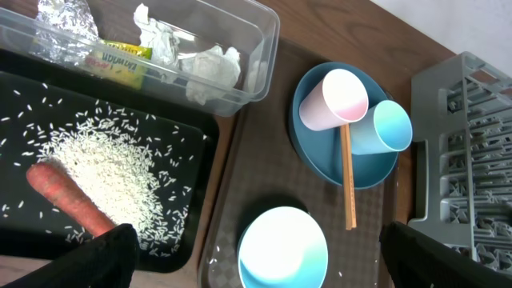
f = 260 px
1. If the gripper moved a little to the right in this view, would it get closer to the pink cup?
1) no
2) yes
2)
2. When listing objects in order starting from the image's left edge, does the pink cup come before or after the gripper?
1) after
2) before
1)
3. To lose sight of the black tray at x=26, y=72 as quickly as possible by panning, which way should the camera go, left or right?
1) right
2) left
1)
